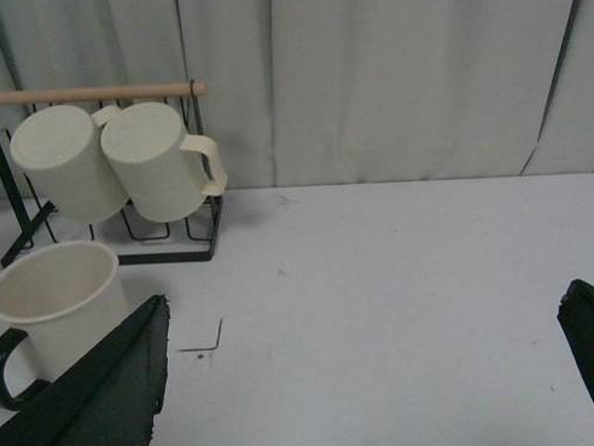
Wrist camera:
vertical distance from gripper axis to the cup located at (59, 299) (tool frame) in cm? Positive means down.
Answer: 22.3
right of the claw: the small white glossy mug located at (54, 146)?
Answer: Nope.
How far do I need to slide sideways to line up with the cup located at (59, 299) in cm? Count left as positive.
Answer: 22.5
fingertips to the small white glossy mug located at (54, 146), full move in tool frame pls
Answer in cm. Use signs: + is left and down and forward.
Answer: [23.0, 10.8, 30.6]
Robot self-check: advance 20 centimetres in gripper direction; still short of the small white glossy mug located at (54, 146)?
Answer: Yep.
